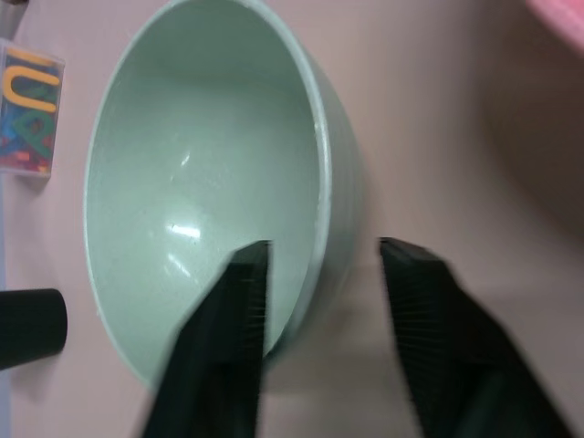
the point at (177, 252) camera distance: 18.2 cm
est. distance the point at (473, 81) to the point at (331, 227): 7.0 cm
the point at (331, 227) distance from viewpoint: 8.1 cm
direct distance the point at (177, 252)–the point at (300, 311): 11.6 cm
